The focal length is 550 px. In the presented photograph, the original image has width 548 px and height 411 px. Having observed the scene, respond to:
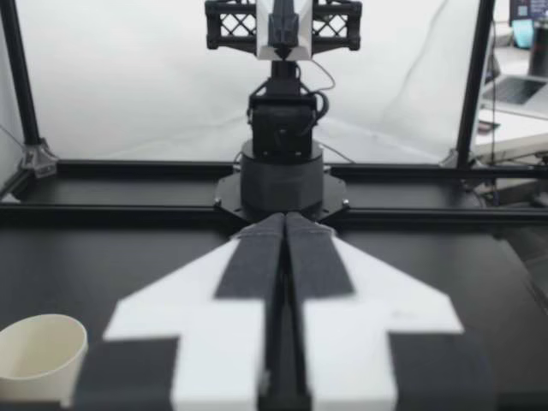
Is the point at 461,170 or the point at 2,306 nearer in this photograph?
the point at 2,306

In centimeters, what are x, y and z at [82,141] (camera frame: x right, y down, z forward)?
(-33.2, -9.7, 86.9)

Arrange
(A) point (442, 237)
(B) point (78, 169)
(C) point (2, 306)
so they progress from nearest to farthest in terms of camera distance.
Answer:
(C) point (2, 306), (A) point (442, 237), (B) point (78, 169)

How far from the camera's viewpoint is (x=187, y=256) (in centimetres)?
63.2

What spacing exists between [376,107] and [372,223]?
0.768 ft

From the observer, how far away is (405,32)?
0.811 m

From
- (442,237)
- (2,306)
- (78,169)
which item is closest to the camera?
(2,306)

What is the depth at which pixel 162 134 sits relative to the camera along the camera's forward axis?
86.6 cm

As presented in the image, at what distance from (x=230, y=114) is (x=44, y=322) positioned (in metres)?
0.482

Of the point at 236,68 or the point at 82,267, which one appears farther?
the point at 236,68

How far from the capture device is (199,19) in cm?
78.9

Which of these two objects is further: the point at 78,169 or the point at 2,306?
the point at 78,169

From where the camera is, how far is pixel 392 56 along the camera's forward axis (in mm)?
827

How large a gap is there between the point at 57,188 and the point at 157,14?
291 millimetres

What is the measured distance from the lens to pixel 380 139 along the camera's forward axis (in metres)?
0.888

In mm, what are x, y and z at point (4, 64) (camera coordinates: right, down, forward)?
(-408, -197, 777)

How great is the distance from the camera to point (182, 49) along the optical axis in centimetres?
80.7

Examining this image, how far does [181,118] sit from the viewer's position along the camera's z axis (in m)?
0.855

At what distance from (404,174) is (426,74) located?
0.156 meters

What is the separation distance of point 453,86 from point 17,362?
69.8 cm

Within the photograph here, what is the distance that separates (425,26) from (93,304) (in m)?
0.597

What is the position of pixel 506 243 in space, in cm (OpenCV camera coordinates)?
(26.5, 5.1, 67.4)

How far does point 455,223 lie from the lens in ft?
2.356
